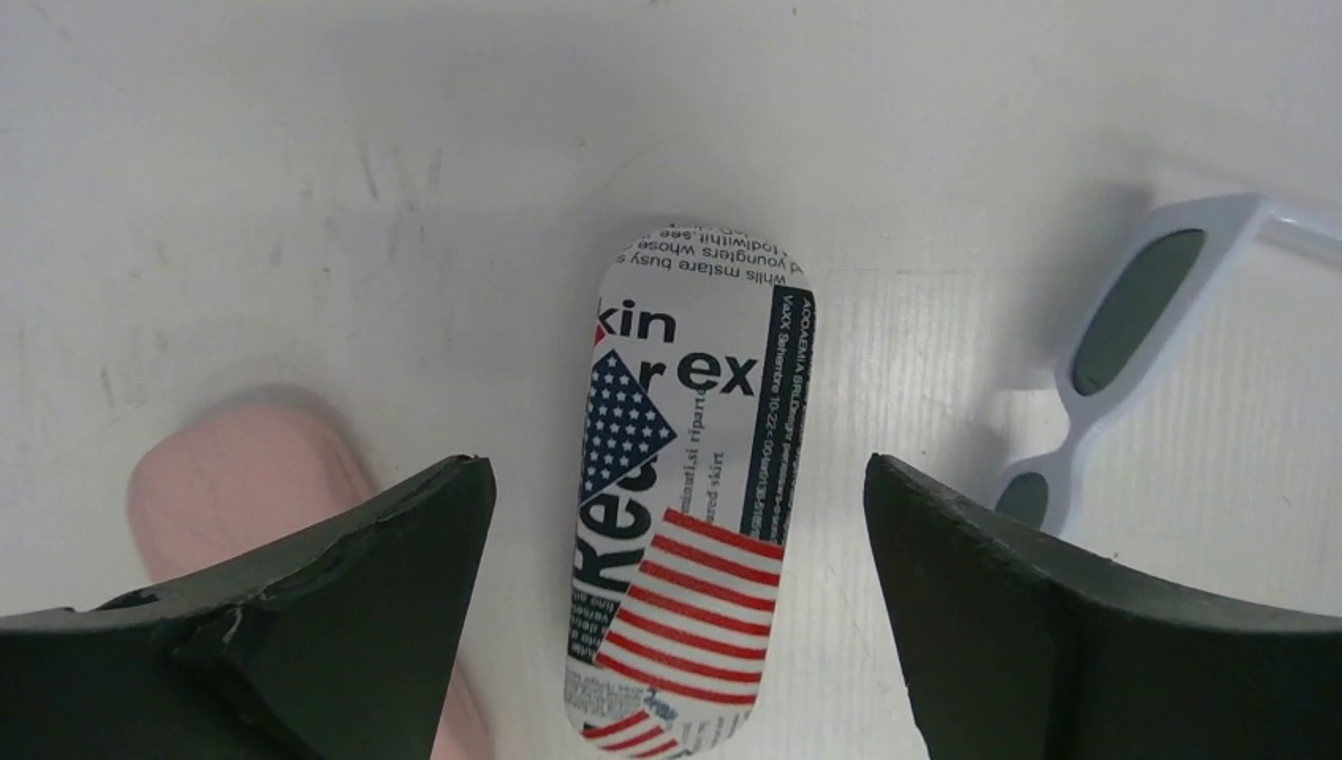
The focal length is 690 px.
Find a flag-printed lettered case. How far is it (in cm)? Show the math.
Position in the image: (706, 309)
Edges: (577, 480), (790, 506)
Size in pixels = √((790 − 577)² + (506 − 480)²) = 215 px
Real size ≈ 6.0 cm
Depth = focal length × real size / size in pixels = 690 × 6.0 / 215 = 19.3 cm
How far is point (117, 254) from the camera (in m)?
0.22
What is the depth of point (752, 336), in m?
0.18
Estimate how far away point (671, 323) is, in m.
0.18
